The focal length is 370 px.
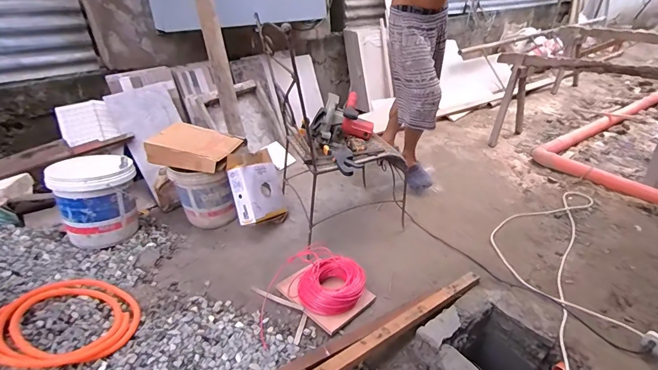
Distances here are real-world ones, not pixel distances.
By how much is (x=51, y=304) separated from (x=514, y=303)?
152.7cm

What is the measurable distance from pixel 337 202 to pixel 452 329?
0.939 meters

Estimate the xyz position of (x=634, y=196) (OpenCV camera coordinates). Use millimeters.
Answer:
(1542, 58, 1778)

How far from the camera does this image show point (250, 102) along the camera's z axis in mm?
2304

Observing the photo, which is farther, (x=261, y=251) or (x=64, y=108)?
(x=64, y=108)

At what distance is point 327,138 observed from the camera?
1.506 m

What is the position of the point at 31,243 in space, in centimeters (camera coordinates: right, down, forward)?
(-118.5, 23.4, 151.2)

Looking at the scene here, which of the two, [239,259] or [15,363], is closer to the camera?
[15,363]

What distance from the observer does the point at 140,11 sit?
190.4 centimetres

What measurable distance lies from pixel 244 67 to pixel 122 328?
1622 mm

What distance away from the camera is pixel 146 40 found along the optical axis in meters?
2.013

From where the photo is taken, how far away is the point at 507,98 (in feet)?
8.034

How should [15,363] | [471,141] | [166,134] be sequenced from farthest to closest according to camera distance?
[471,141], [166,134], [15,363]

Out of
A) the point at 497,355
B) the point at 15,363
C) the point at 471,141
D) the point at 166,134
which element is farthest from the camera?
the point at 471,141

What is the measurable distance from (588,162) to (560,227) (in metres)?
0.859

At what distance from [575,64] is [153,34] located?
2370 millimetres

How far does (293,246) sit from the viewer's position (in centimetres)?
159.7

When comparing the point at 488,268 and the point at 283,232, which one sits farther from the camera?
the point at 283,232

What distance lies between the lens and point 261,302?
4.440 ft

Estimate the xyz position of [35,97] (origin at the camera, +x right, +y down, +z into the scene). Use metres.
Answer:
(-1.362, -0.408, 1.776)

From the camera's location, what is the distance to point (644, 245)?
1.495 meters

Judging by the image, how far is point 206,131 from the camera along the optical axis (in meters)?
1.709

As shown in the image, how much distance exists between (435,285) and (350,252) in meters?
0.385
